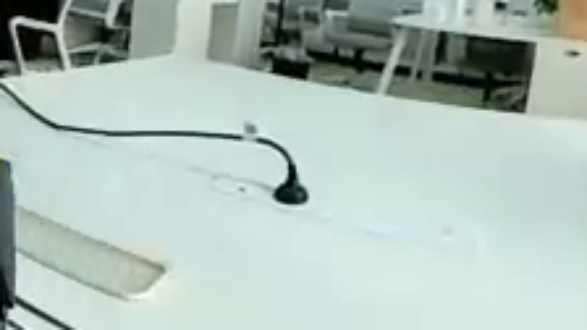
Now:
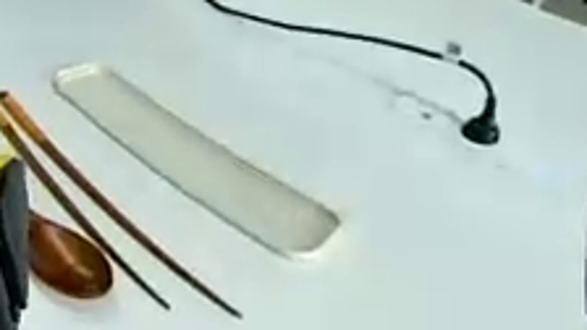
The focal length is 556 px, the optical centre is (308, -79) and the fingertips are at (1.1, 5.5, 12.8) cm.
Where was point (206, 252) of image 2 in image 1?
[58, 299]
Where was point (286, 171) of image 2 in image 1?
[119, 240]
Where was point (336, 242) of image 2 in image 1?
[168, 286]
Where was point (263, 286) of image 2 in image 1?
[110, 322]
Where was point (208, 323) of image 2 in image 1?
out of view
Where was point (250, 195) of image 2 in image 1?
[90, 257]
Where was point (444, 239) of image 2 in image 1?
[263, 276]
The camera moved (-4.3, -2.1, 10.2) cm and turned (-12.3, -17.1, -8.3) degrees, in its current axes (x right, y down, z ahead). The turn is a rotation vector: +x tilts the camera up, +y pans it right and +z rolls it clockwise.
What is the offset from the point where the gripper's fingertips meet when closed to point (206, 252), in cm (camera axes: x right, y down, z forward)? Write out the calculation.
In image 1: (58, 299)
Lens distortion: too large to triangulate
Depth by eye ≈ 27.0 cm
Right of the camera ≈ -5.8 cm
Down from the camera ≈ 18.7 cm
Offset = (right, down, depth) − fingertips = (-5.8, 18.7, 27.0) − (1.1, 5.5, 12.8) = (-6.9, 13.2, 14.2) cm
Between the fingers? no
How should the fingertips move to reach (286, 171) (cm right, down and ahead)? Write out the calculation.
In image 1: (119, 240)
Lens distortion: too large to triangulate
Depth by eye ≈ 36.7 cm
Right of the camera ≈ -1.6 cm
Down from the camera ≈ 17.8 cm
Offset = (right, down, depth) − fingertips = (-1.6, 17.8, 36.7) − (1.1, 5.5, 12.8) = (-2.7, 12.3, 23.9) cm
Between the fingers? no
